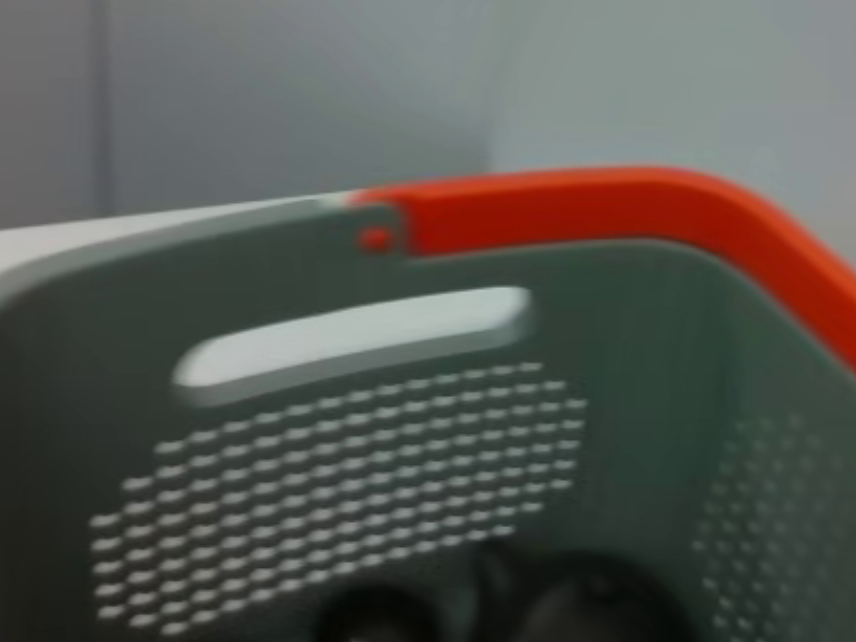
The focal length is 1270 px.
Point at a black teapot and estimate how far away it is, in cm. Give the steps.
Position in the image: (578, 630)
Endpoints: (475, 625), (689, 625)
Apparent size = 689 − 475 = 214 px
Real size ≈ 7.9 cm
Depth = focal length × real size ÷ apparent size = 1270 × 7.9 ÷ 214 = 46.9 cm
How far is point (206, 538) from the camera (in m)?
0.412
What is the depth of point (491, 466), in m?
0.460
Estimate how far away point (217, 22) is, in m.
0.659
